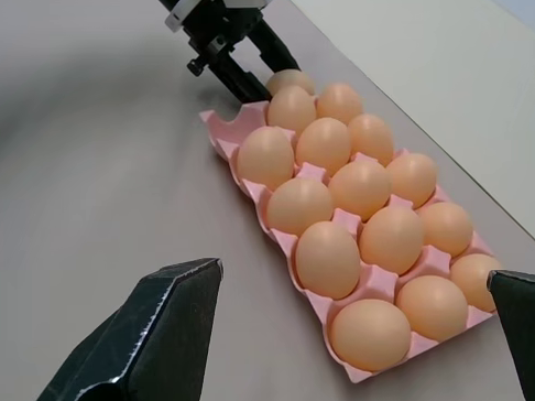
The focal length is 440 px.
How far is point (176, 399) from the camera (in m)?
0.072
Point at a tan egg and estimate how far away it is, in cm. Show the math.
Location: (369, 335)
Opposite edges: (329, 335), (410, 335)
Span in pixels = 410 − 329 = 81 px
True span ≈ 4.3 cm
Depth = focal length × true span ÷ span in pixels = 440 × 4.3 ÷ 81 = 23.4 cm
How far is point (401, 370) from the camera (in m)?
0.259
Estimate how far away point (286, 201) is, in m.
0.270
